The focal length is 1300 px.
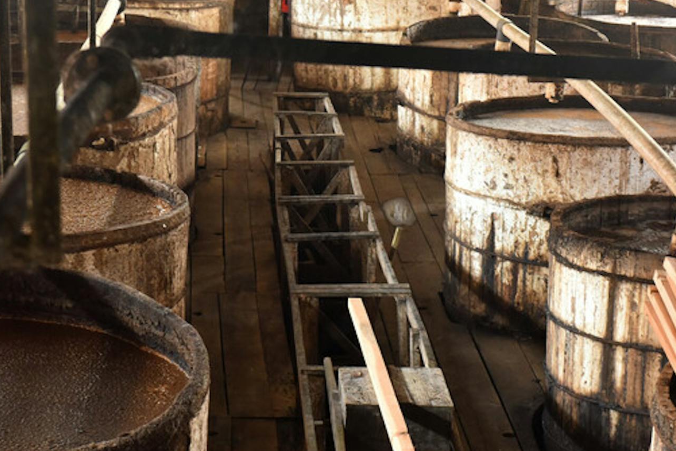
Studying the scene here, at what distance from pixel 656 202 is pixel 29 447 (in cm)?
434

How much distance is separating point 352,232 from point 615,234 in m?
2.20

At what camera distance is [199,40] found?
1980 millimetres

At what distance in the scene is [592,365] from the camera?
6292 mm

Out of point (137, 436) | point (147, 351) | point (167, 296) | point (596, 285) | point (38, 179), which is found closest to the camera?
point (38, 179)

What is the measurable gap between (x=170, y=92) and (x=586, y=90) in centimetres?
231

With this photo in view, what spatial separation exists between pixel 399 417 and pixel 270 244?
449cm

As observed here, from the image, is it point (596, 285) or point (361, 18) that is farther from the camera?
point (361, 18)

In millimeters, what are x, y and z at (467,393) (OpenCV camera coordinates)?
(725, 942, 7261)

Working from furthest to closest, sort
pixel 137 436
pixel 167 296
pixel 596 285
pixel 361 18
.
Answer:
pixel 361 18
pixel 596 285
pixel 167 296
pixel 137 436

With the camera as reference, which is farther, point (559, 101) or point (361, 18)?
point (361, 18)

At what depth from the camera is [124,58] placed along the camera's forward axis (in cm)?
167

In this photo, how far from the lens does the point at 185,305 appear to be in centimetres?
613

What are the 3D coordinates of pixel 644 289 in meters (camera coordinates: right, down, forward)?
(1.40, 0.29, 5.96)

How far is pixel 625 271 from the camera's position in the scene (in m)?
5.97

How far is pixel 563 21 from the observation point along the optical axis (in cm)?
1103

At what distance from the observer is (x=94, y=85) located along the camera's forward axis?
5.24 feet

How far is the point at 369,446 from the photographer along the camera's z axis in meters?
5.57

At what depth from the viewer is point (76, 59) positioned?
181 cm

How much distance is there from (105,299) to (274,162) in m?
6.05

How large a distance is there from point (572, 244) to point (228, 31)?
6224mm

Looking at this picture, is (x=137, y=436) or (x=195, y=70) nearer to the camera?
(x=137, y=436)

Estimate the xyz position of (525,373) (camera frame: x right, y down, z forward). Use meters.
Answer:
(1.09, 0.86, 7.54)
